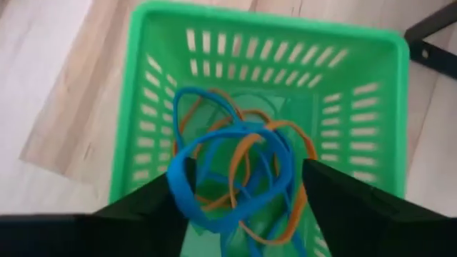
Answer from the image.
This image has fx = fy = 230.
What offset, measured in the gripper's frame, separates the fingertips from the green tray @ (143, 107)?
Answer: left: 4.7 centimeters, then up: 3.1 centimeters, then back: 0.3 centimeters
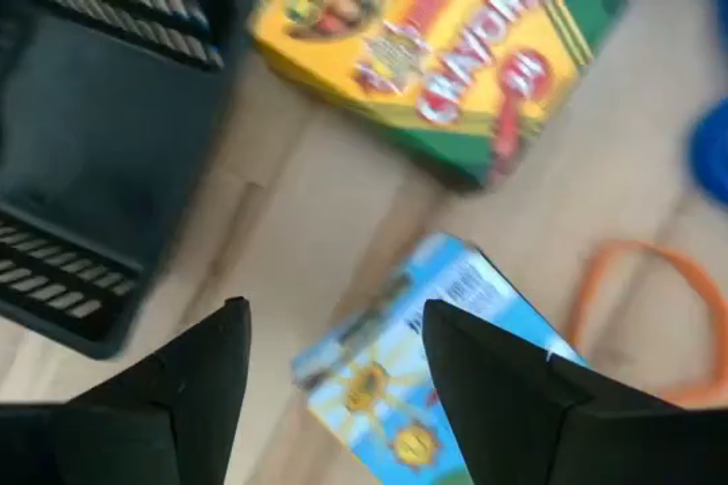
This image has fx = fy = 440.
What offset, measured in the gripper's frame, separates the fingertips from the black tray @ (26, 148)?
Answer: left: 12.3 centimeters, then up: 3.2 centimeters, then forward: 8.4 centimeters
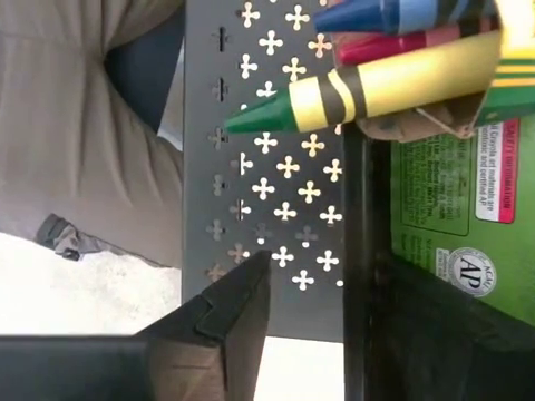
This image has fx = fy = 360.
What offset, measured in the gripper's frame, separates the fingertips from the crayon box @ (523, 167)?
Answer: right: 3.7 centimeters, then up: 3.6 centimeters, then back: 2.3 centimeters
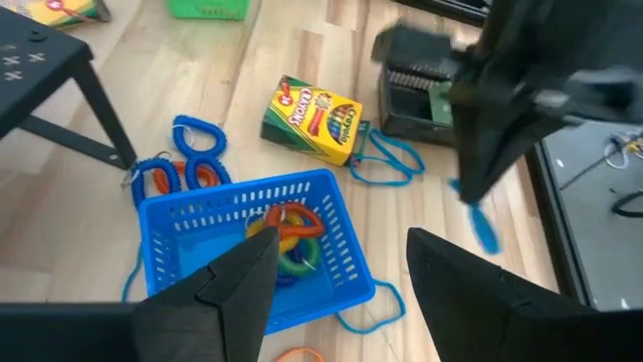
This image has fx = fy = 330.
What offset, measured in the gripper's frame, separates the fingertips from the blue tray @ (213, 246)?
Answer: left: 10.3 centimeters, then down: 9.7 centimeters, then forward: 15.1 centimeters
